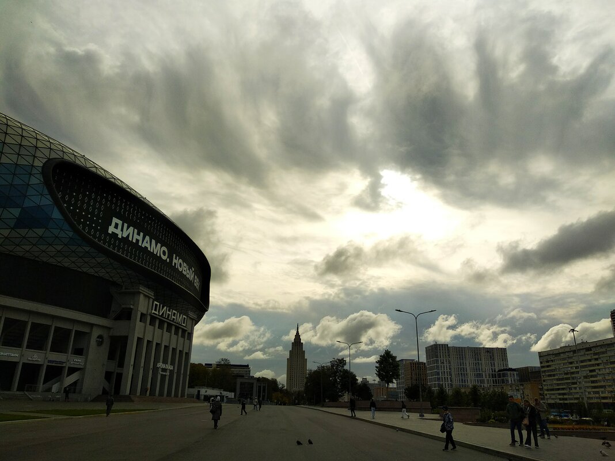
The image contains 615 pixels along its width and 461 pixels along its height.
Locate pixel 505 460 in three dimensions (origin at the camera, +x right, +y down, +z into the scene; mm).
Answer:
(5836, 6796, 11797)

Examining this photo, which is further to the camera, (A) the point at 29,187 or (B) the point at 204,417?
(A) the point at 29,187

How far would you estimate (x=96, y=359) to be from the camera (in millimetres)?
58250

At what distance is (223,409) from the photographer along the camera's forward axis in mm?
53625

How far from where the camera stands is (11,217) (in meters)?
50.1

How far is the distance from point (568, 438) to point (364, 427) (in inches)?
428

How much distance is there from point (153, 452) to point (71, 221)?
5165cm

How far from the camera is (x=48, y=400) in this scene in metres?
47.3

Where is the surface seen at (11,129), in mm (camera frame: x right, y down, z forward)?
(-36470, -12500, 49312)

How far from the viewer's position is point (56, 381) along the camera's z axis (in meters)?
53.2

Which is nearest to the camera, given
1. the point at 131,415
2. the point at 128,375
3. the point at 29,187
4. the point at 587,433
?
the point at 587,433

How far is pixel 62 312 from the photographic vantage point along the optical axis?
172 feet

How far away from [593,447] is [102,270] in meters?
62.9

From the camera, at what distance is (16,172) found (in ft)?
161

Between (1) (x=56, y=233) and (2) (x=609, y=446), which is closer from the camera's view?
(2) (x=609, y=446)

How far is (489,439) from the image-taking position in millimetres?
16750

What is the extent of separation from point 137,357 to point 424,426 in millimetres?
52394

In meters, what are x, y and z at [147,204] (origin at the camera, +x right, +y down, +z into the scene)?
(-26.98, -4.47, 67.50)

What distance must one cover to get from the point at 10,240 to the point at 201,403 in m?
47.0

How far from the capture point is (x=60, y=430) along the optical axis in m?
16.5

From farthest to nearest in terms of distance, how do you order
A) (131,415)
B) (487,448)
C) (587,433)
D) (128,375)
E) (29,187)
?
1. (128,375)
2. (29,187)
3. (131,415)
4. (587,433)
5. (487,448)

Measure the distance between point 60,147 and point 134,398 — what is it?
36842 millimetres

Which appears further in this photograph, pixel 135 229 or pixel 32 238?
pixel 135 229
